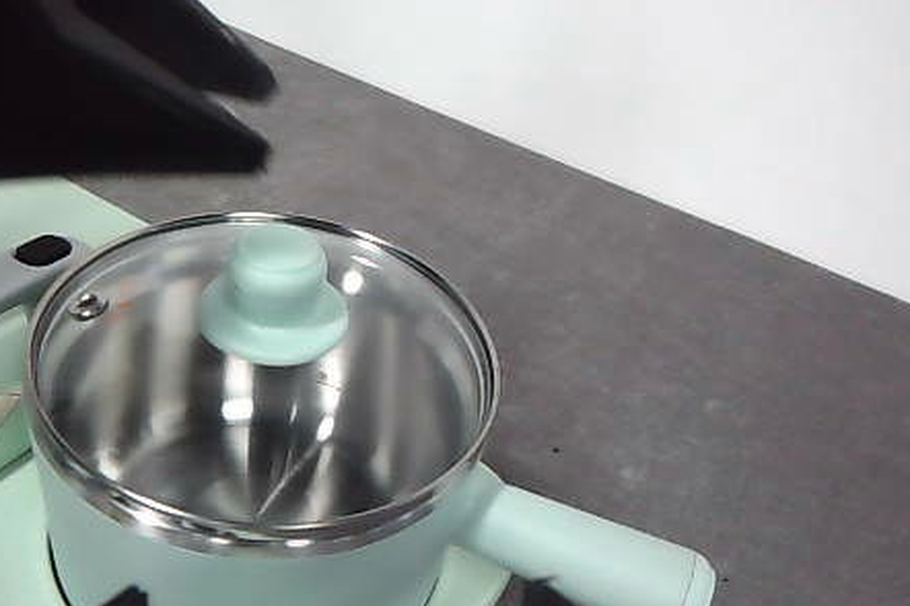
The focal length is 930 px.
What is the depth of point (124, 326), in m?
0.347
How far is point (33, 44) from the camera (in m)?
0.213
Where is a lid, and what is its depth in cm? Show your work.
Pixel: (324, 328)
Endpoints: (29, 377), (494, 386)
Apparent size = √((494 − 29)² + (386 − 377)²) = 465 px
True size ≈ 15.4 cm
Distance = focal length × true size / apparent size = 930 × 15.4 / 465 = 30.8 cm
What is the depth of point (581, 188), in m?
0.710
